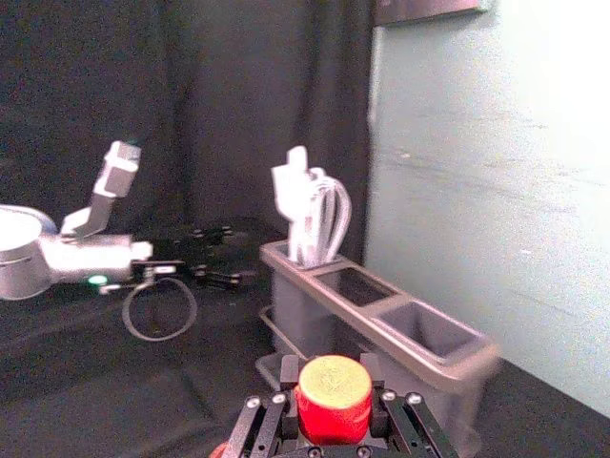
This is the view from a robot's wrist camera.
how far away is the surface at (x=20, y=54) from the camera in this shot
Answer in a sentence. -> The camera sees the surface at (x=20, y=54) at a depth of 68.2 centimetres.
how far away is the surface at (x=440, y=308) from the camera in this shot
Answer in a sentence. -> The camera sees the surface at (x=440, y=308) at a depth of 92.6 centimetres.
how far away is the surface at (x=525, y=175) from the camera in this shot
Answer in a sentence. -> The camera sees the surface at (x=525, y=175) at a depth of 70.8 centimetres.
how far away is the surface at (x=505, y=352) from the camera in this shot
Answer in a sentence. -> The camera sees the surface at (x=505, y=352) at a depth of 80.6 centimetres.
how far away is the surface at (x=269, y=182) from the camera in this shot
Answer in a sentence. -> The camera sees the surface at (x=269, y=182) at a depth of 98.3 centimetres.
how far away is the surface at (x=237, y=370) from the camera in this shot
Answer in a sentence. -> The camera sees the surface at (x=237, y=370) at a depth of 43.9 centimetres.
